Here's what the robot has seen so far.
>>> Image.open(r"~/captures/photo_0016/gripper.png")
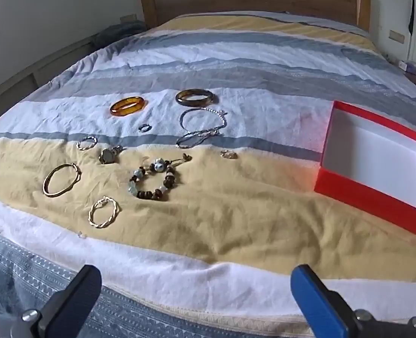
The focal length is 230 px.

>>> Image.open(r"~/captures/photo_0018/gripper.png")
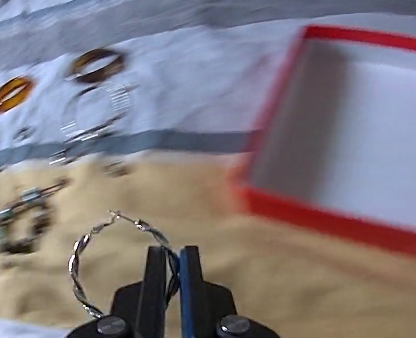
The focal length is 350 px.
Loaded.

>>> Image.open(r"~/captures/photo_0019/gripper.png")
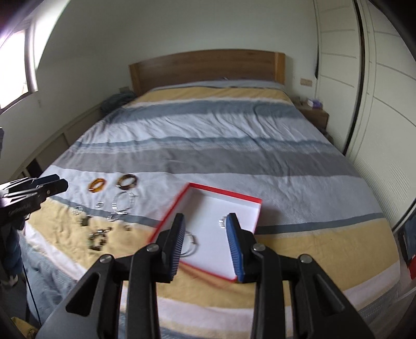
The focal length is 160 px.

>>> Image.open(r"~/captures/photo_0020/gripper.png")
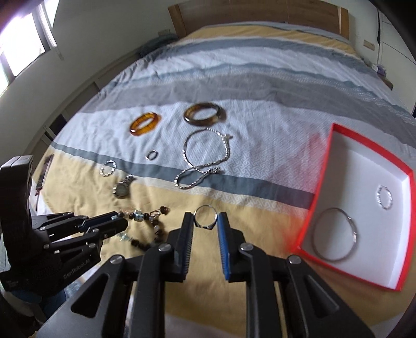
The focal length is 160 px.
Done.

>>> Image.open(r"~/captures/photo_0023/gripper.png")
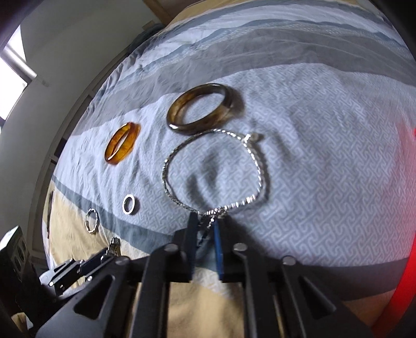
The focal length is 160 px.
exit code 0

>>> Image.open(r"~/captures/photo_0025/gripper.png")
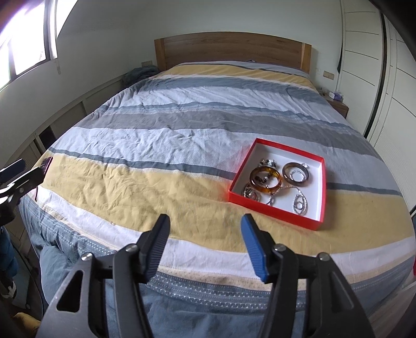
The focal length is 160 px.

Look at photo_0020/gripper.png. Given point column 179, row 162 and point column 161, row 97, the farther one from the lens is point column 161, row 97.
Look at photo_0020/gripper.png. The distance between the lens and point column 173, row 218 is 196 mm.
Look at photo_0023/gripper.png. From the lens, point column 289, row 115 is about 108 mm away.
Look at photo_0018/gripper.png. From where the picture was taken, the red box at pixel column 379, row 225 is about 186 mm away.
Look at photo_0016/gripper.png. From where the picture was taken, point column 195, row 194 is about 256 mm away.
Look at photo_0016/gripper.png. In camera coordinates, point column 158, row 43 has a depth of 1101 mm.
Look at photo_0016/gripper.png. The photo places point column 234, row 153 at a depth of 310 mm.
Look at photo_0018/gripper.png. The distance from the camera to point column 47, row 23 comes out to 611 mm.
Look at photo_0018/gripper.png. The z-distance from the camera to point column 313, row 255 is 218 mm.
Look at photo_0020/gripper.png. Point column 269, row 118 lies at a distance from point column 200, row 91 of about 198 mm.
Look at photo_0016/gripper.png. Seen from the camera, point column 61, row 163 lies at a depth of 338 mm.
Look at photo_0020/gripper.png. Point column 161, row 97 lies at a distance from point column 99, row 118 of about 250 mm.
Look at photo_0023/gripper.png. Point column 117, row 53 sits 1112 mm from the camera.
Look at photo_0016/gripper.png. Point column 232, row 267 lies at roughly 191 mm from the camera.
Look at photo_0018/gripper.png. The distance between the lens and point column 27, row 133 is 380 mm.
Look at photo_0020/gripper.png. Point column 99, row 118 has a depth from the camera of 443 mm.
